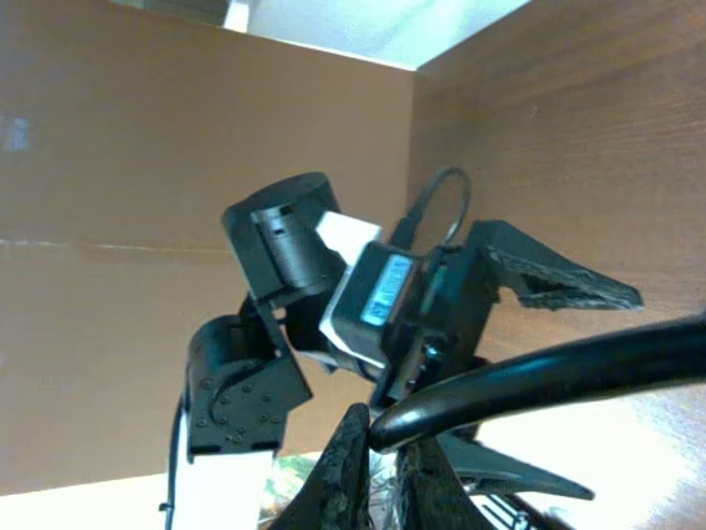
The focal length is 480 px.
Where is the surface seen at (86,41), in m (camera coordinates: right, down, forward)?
(-0.437, -0.367, 0.807)

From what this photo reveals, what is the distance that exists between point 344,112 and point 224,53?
252mm

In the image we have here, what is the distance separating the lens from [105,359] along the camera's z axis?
853 millimetres

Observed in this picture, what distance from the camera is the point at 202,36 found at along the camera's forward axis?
0.88 metres

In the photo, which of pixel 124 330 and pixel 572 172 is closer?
pixel 572 172

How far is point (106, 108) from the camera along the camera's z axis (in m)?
0.83

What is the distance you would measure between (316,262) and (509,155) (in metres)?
0.55

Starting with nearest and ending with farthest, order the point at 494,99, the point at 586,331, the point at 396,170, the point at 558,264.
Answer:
the point at 558,264 → the point at 586,331 → the point at 494,99 → the point at 396,170

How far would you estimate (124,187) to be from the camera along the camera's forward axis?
33.41 inches

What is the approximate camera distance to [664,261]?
19.15 inches

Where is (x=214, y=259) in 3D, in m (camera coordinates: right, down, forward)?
(-0.256, -0.010, 0.904)

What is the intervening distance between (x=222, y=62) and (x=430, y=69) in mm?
404

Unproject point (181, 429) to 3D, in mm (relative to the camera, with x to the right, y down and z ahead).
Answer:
(-101, 98, 291)

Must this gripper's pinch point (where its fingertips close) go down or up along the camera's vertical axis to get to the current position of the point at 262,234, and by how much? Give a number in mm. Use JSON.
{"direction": "up", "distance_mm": 51}

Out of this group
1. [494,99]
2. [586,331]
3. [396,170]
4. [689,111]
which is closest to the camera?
[689,111]

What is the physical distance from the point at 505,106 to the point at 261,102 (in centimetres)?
45.9

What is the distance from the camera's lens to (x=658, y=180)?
49.5 centimetres

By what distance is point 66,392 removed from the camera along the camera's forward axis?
0.83 m

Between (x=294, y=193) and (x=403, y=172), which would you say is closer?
(x=294, y=193)

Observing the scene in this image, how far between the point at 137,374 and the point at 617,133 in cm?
84.5

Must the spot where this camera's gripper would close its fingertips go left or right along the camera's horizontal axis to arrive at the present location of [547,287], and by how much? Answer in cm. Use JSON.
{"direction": "right", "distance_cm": 9.9}

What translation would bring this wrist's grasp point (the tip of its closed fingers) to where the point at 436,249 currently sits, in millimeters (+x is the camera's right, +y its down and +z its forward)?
(39, -43, 158)

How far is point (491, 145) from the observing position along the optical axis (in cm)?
76.6

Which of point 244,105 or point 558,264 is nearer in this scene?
point 558,264

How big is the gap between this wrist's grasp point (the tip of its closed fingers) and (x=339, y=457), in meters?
0.03

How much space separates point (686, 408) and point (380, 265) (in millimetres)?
444

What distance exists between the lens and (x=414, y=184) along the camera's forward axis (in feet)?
3.31
